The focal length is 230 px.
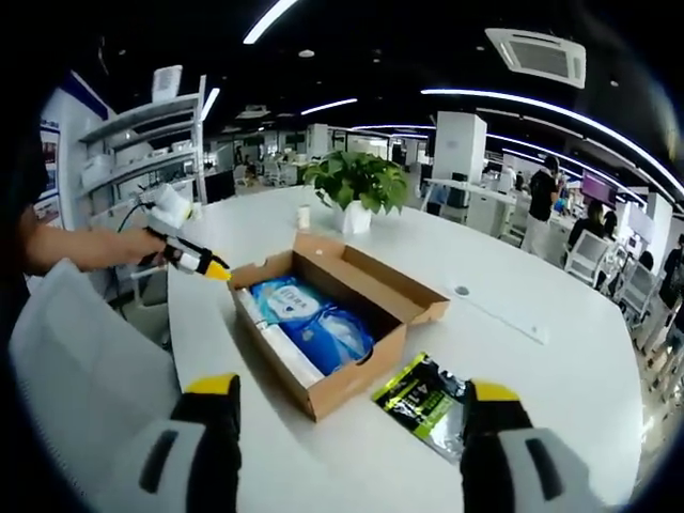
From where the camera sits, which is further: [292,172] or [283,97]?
[292,172]

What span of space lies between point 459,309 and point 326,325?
0.300 meters

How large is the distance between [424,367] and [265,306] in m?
0.294

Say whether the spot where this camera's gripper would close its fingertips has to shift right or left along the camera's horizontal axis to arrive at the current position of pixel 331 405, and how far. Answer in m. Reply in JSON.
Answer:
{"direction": "left", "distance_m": 0.035}

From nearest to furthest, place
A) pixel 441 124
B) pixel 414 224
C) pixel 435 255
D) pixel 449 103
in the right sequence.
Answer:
pixel 435 255, pixel 414 224, pixel 449 103, pixel 441 124

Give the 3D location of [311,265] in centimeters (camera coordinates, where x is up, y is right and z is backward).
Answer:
(1.7, -7.4, -41.4)

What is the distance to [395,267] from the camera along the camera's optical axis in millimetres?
595

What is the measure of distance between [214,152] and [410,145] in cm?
556.9

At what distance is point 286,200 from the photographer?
1.292 m

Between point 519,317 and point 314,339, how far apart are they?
460mm

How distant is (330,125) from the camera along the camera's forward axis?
581.7 cm

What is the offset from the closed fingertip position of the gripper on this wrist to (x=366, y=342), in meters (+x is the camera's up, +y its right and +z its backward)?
(-0.033, 0.008, -0.157)

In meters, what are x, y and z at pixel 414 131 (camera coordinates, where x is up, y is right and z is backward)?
(4.015, 1.762, -5.245)

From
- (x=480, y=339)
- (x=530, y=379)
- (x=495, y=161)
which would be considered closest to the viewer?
(x=530, y=379)

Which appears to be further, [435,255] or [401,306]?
[435,255]

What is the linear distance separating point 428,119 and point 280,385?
6619 mm

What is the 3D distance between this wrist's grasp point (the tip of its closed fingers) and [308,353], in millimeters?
171

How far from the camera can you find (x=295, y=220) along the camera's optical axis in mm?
925

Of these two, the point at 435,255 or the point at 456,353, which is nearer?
the point at 456,353

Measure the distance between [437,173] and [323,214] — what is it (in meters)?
5.119

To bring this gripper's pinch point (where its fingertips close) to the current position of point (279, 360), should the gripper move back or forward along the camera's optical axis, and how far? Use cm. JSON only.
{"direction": "forward", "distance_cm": 10.6}

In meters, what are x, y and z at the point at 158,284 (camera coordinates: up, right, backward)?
(-0.056, -1.076, -0.918)

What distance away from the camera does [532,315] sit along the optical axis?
16.39 inches

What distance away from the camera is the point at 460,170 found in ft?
14.987

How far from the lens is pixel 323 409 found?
228 millimetres

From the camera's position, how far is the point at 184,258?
10.83 inches

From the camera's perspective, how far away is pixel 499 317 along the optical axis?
1.366ft
